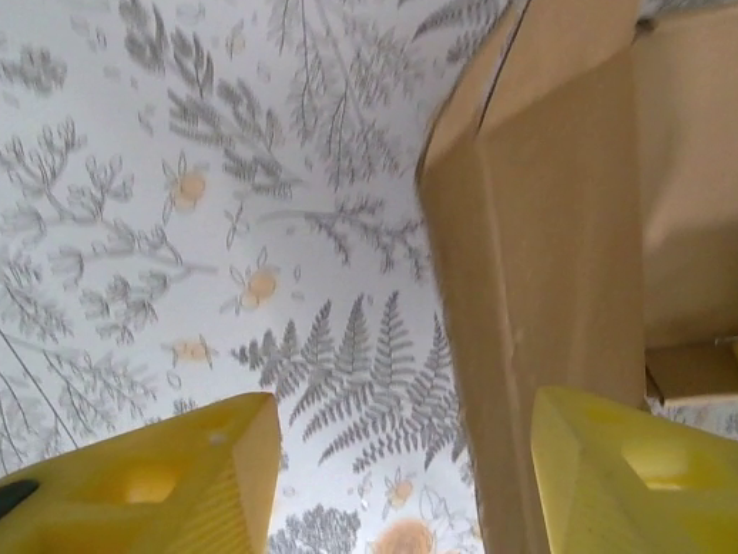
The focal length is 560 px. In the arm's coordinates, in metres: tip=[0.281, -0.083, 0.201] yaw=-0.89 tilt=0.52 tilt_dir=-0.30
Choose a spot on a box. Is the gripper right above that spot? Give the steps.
Box: pixel (700, 108)
Where the gripper would land: (232, 227)
Gap right in the image ≈ 0.228 m
Gap up in the image ≈ 0.051 m
Image right, in the arm's axes = (cos(yaw), sin(yaw)) = (cos(-0.89), sin(-0.89)) = (0.629, -0.777)
Image up, in the arm's axes = (-sin(yaw), cos(yaw)) = (0.777, 0.629)
Move = gap right · image right + gap up · image up = 0.228 · (0.629, -0.777) + 0.051 · (0.777, 0.629) = (0.183, -0.145) m
Target = tip + move = (0.281, -0.083) + (0.183, -0.145) = (0.464, -0.228) m
Distance to move = √(0.183² + (-0.145)²) = 0.233 m
Lined up (within 0.02 m)? 0.233 ≥ 0.02, so no
